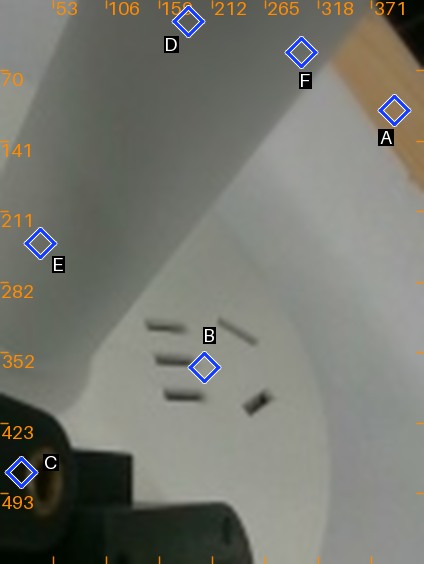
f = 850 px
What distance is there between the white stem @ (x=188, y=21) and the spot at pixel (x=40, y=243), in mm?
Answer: 32 mm
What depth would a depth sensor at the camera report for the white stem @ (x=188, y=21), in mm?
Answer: 79 mm
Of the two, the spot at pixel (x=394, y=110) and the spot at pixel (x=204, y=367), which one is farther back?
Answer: the spot at pixel (x=394, y=110)
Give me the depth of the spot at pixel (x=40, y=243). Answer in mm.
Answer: 100 mm
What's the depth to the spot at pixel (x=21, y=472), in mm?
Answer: 68 mm
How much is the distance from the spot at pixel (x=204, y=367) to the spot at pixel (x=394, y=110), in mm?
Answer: 227 mm
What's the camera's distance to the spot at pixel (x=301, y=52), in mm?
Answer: 81 mm
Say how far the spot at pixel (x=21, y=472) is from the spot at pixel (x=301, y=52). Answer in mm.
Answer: 44 mm
